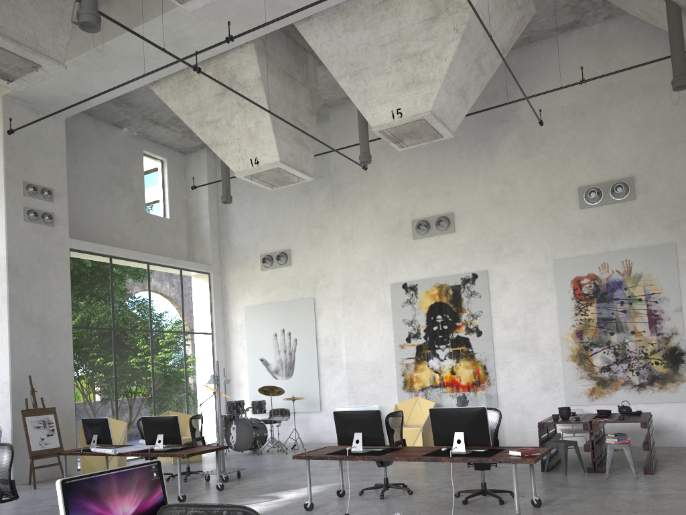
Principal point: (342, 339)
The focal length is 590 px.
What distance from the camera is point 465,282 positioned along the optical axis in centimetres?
1319

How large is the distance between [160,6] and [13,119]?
14.8 feet

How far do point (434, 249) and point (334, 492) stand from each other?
6.86 metres

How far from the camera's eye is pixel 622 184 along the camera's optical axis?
11.5m

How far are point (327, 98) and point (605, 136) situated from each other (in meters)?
6.56

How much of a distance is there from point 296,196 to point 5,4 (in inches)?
379

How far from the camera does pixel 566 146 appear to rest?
12214 millimetres

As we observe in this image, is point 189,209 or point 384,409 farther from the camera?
point 189,209

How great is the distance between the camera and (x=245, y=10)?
9.67m

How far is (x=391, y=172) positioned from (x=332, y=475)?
24.8 feet

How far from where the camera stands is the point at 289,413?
14.5m

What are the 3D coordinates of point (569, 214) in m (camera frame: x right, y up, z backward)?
(4.68, 2.57, -12.15)

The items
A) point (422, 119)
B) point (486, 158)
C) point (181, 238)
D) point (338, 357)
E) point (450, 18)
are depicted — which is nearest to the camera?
point (450, 18)

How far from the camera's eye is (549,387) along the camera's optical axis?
12.3 metres

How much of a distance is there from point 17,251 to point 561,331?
1122 cm

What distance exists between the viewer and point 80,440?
12.3m

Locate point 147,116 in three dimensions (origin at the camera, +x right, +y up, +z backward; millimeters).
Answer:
(-4933, 5629, -14863)

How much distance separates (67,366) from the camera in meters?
12.6

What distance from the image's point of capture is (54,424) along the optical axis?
1156 cm

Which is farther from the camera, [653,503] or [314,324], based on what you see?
[314,324]

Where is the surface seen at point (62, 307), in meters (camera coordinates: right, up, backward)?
(-6.03, 0.69, -12.66)

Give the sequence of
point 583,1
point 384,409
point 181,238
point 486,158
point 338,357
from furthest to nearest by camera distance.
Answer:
point 181,238, point 338,357, point 384,409, point 486,158, point 583,1

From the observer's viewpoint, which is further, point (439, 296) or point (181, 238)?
point (181, 238)
